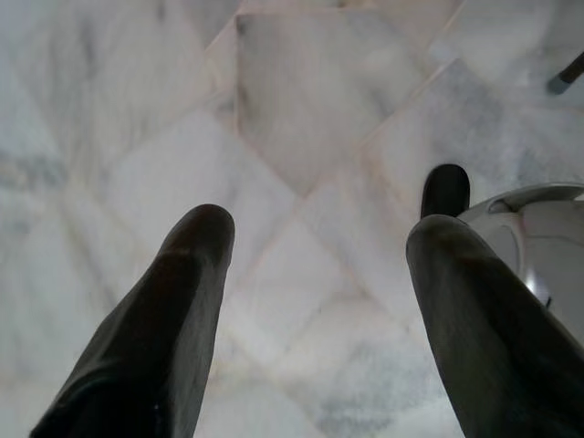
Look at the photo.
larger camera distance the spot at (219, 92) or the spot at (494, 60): The spot at (219, 92)
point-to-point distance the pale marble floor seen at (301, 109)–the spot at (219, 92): 15 cm
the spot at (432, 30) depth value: 57 cm
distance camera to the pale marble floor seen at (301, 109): 62 cm
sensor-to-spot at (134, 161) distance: 70 cm
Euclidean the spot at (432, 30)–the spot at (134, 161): 56 cm
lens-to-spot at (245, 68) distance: 64 cm
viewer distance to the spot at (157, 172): 69 cm
